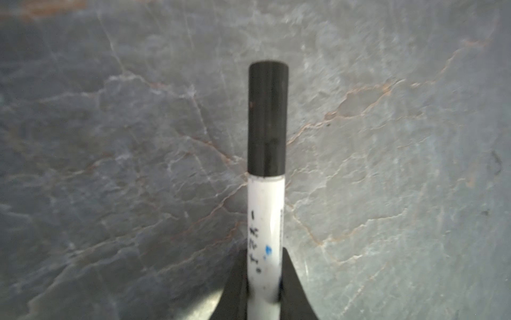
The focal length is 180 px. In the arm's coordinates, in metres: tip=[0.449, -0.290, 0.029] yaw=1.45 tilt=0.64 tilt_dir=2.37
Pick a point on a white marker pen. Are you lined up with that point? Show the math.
White marker pen: pixel (270, 256)
Spot straight below the gripper: (257, 261)
Offset right in the image ≈ -0.005 m (as if seen from straight overhead; perspective puts the point's pixel right of the landing spot)
Offset up in the image ≈ 0.014 m
Image right, in the arm's axes = (cos(yaw), sin(yaw)) = (cos(1.45), sin(1.45)) = (0.121, 0.993)
Image up, in the arm's axes = (-sin(yaw), cos(yaw)) = (-0.993, 0.121)
Move = offset right * image right + offset up * image up = -0.005 * (0.121, 0.993) + 0.014 * (-0.993, 0.121) = (-0.015, -0.003) m
New position = tip + move = (0.449, -0.290) + (-0.015, -0.003) = (0.434, -0.293) m
Distance to move = sqrt((-0.015)^2 + (-0.003)^2) = 0.015 m
Lined up (within 0.02 m)? 0.015 < 0.02, so yes
